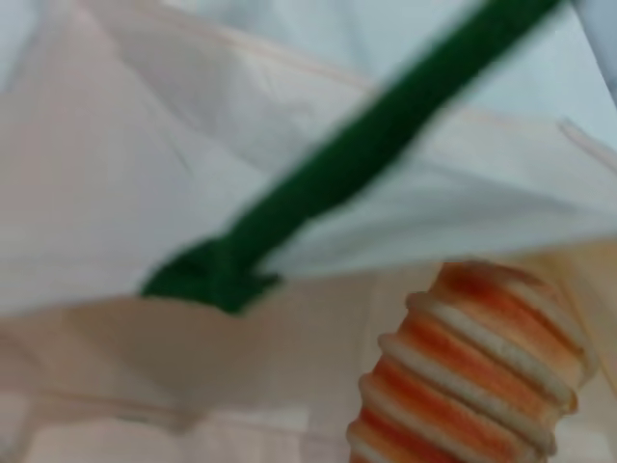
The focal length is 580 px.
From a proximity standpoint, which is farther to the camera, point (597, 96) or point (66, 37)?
point (597, 96)

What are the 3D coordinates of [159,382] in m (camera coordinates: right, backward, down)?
(-0.069, -0.262, 0.067)

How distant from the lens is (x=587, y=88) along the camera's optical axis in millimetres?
457

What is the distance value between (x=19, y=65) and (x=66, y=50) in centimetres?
2.4

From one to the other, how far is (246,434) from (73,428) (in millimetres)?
73

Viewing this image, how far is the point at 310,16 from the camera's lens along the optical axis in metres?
0.380

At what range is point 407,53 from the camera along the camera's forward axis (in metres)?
0.399

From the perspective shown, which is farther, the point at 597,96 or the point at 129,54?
the point at 597,96

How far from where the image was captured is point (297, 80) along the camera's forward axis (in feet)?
1.150

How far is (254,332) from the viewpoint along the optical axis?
0.287 meters

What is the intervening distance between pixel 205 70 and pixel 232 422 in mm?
191

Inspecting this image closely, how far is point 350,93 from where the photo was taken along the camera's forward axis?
362mm

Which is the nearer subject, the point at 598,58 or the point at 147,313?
the point at 147,313

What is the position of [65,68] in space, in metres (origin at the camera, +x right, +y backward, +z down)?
(-0.129, -0.304, -0.084)

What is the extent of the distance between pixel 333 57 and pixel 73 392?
9.66 inches

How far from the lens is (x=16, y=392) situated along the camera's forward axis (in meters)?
0.242

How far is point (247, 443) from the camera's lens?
26.6 cm
